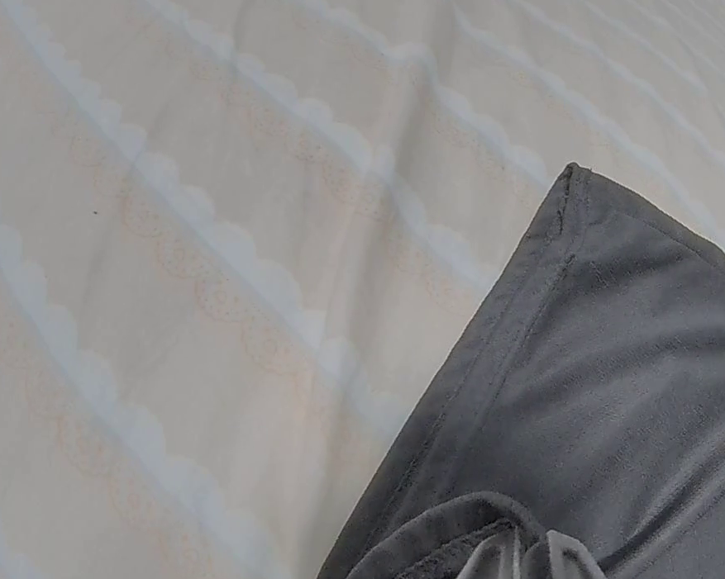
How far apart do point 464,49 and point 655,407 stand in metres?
0.253

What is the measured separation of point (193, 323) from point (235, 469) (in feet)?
0.194

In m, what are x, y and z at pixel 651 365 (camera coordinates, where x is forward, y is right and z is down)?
(0.166, 0.132, 0.035)

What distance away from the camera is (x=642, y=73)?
0.285 m

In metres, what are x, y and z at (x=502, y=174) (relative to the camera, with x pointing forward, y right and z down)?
(0.222, 0.072, -0.064)

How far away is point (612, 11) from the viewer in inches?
12.91

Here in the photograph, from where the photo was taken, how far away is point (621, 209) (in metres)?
0.201

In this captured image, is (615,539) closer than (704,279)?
Yes

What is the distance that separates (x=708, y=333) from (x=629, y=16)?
34.7cm

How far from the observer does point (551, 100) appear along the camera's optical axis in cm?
25.3

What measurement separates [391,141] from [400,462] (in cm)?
15.3

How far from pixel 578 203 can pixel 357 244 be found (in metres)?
0.116

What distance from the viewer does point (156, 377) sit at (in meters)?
0.169

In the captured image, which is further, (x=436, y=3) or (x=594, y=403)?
(x=436, y=3)

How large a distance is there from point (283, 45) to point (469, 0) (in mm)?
153

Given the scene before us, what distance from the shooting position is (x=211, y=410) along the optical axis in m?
0.165

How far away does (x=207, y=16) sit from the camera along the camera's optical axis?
26.6cm

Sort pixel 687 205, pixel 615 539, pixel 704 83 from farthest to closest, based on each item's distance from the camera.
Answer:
1. pixel 704 83
2. pixel 687 205
3. pixel 615 539

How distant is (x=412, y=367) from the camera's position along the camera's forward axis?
0.579ft

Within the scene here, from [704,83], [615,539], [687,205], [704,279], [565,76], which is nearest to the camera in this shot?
[615,539]

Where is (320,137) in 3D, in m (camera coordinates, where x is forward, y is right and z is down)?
(0.223, -0.024, -0.077)

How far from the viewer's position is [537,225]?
0.206m

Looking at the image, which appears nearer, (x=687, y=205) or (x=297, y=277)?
(x=297, y=277)
